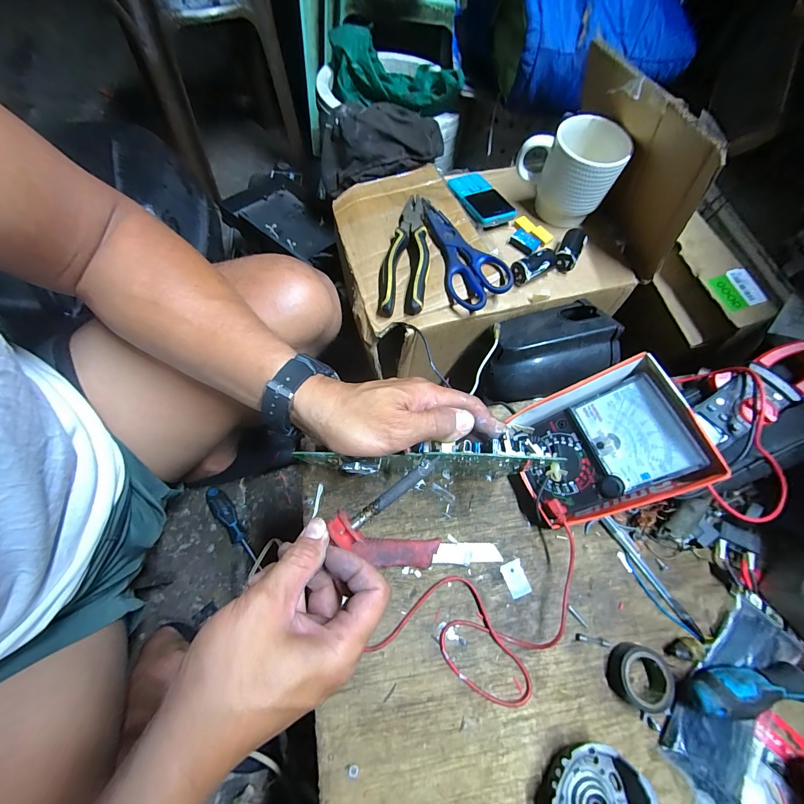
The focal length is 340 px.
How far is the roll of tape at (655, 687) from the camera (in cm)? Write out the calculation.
Edge pixels: (640, 644), (640, 711)
Physical size ≈ 6.2 cm
Apparent size = 711 − 644 = 67 px
Distance from the camera = focal length × physical size / apparent size = 340 × 6.2 / 67 = 31.5 cm
